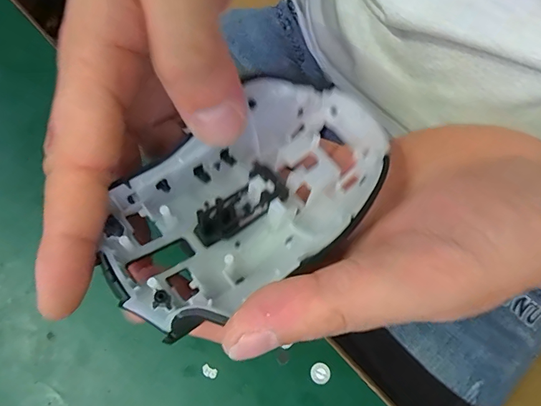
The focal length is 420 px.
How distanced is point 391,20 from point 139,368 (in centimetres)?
24.2

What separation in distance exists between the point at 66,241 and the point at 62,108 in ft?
0.143

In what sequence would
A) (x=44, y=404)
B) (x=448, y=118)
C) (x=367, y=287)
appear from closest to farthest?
(x=367, y=287) → (x=44, y=404) → (x=448, y=118)

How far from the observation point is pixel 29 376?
0.224 metres

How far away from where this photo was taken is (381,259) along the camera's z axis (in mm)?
125

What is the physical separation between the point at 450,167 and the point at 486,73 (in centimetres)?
11.4

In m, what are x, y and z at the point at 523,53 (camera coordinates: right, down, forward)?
(0.135, -0.080, 0.224)

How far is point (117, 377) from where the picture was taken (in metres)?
0.224

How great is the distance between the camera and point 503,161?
15.1 cm

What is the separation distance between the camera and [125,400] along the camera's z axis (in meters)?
0.220

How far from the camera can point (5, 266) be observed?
24.4cm

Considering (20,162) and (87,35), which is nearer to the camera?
(87,35)

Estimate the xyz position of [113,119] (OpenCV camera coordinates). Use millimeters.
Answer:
(-53, -28, 141)

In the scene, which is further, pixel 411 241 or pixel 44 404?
pixel 44 404

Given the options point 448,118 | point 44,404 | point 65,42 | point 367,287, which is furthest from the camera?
point 448,118

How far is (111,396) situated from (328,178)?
162 millimetres

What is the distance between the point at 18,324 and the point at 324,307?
0.195 meters

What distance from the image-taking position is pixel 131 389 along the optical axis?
0.222 m

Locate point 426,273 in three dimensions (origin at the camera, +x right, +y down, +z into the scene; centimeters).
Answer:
(4.5, 2.0, 12.1)

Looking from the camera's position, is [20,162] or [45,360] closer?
[45,360]

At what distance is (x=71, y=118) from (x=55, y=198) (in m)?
0.026

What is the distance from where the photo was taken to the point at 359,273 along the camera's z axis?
124mm

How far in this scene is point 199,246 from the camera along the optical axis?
0.568ft
